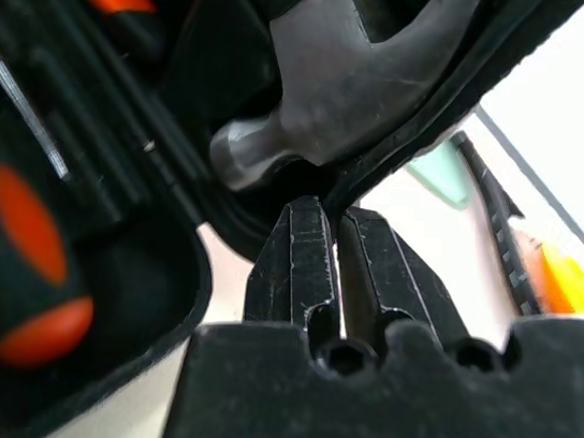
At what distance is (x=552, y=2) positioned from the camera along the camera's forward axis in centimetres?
8.1

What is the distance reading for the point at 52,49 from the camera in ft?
0.45

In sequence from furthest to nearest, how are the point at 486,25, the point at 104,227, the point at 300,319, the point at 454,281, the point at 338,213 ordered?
1. the point at 454,281
2. the point at 104,227
3. the point at 338,213
4. the point at 486,25
5. the point at 300,319

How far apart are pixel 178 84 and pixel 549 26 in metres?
0.10

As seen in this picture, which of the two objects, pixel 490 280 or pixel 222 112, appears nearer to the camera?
pixel 222 112

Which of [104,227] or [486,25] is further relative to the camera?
[104,227]

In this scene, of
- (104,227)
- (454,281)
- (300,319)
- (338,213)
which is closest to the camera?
(300,319)

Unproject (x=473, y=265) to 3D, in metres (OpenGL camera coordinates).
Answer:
(0.161, -0.041, -0.374)

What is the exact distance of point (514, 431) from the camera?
4.7cm

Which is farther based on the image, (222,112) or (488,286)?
(488,286)

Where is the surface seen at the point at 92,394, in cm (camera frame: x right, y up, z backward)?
(-4.8, -4.2, -10.5)

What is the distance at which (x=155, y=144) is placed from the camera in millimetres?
139

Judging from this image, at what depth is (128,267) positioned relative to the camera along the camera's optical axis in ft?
0.45

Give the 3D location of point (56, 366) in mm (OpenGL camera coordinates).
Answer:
(-64, -40, -118)

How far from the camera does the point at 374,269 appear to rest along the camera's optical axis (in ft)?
0.24

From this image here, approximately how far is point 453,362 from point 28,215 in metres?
0.11

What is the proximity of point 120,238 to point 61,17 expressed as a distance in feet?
0.24

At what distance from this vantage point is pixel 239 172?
139 mm

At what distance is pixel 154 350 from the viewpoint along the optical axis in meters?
0.12

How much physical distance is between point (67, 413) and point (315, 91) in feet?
0.32

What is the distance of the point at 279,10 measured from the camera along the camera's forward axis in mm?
111

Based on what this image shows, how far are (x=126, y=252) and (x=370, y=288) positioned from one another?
0.315ft

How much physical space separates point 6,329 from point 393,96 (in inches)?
4.33
